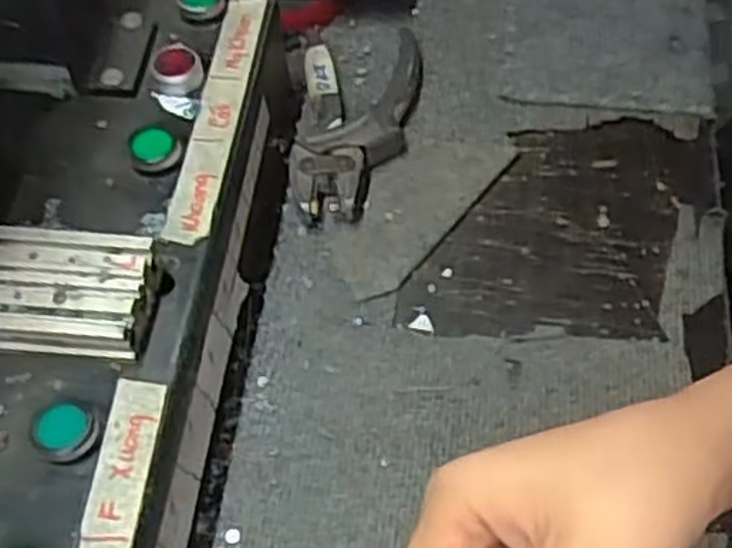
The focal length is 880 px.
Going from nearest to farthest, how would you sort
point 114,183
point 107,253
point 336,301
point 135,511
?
point 135,511, point 107,253, point 114,183, point 336,301

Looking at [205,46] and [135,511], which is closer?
[135,511]

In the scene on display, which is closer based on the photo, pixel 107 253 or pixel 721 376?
pixel 721 376

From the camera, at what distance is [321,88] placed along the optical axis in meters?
0.605

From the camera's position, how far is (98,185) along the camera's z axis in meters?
0.485

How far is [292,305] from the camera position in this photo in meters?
0.535

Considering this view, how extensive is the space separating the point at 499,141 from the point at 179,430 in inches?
12.06

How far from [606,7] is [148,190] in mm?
389

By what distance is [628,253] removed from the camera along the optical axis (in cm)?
55.6

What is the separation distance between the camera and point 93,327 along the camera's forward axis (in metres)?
0.411

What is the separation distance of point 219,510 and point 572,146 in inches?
13.29

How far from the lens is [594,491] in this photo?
0.241 m

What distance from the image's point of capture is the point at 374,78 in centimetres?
64.1

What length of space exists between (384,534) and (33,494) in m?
0.175

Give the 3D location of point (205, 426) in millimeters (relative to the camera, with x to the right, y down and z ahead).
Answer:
(-83, 80, 462)

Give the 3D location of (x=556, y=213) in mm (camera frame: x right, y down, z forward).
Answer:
(126, -39, 574)

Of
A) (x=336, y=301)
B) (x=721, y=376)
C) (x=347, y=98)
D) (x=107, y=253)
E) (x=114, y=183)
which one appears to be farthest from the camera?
(x=347, y=98)

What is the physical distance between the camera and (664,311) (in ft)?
1.730

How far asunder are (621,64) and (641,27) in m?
0.041

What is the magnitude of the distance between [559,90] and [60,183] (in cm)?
34.4

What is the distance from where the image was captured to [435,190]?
22.72 inches

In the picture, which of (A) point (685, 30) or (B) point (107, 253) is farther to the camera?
(A) point (685, 30)

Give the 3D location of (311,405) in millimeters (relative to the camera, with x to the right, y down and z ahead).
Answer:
(-30, 75, 499)
